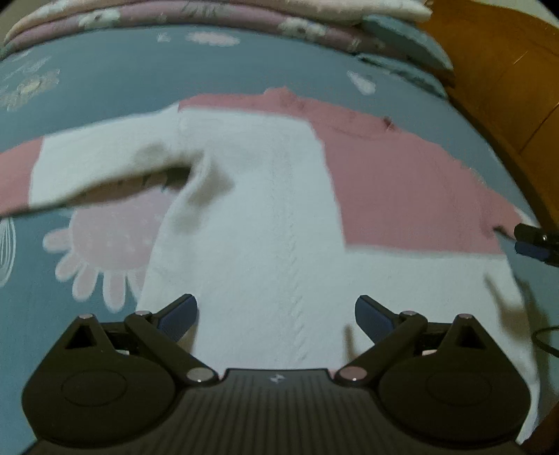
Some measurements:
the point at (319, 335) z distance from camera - 16.3 cm
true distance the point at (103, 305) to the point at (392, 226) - 26.1 cm
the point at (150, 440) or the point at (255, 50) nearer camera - the point at (150, 440)
